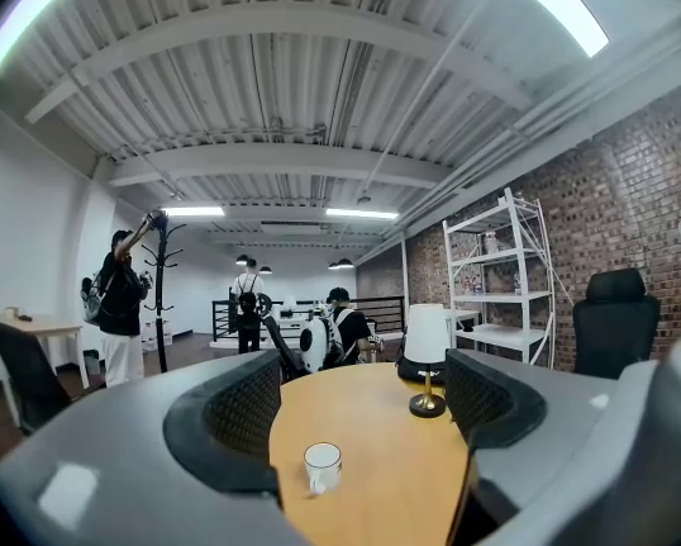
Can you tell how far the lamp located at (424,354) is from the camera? The depth is 0.51 metres.
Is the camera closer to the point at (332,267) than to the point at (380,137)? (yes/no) No
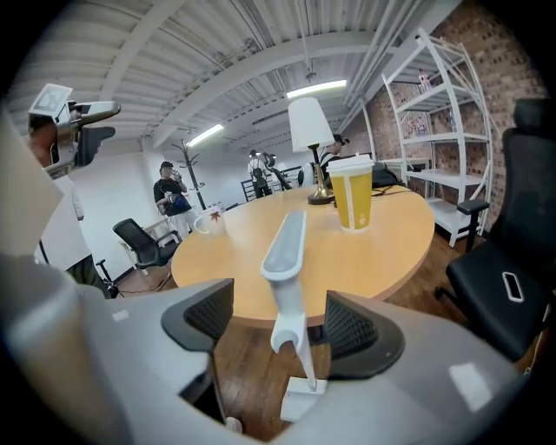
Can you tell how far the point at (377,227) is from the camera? The depth is 0.22 metres.
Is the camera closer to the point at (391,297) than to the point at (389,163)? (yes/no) Yes
